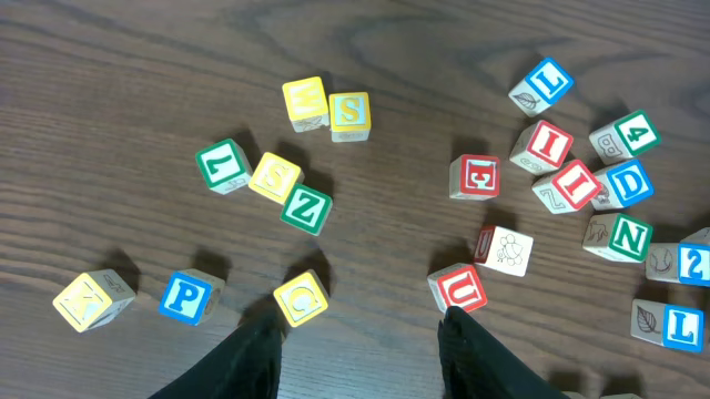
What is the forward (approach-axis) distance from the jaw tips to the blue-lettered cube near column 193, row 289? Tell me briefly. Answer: Still 127mm.
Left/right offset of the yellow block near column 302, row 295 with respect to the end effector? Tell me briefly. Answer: About 39mm to the left.
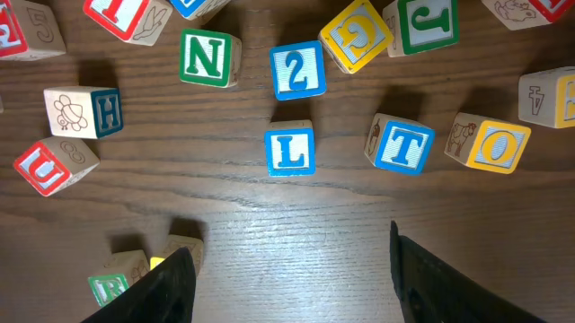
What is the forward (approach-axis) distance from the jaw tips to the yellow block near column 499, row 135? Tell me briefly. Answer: Still 90mm.
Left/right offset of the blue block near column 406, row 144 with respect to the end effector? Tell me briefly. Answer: About 73mm to the right.
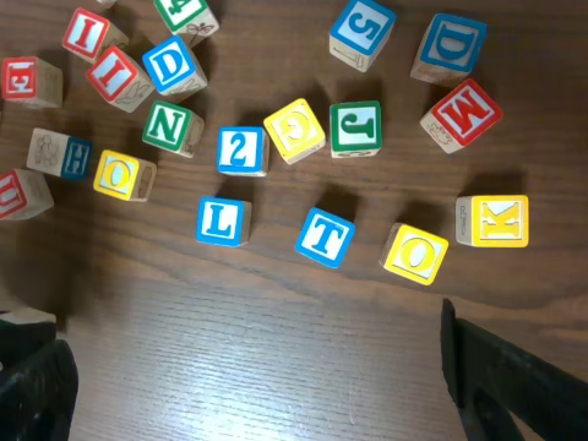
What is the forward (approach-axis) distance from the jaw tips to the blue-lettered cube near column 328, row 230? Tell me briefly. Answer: Still 152mm.
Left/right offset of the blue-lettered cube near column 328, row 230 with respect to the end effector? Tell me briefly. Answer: About 50mm to the right.
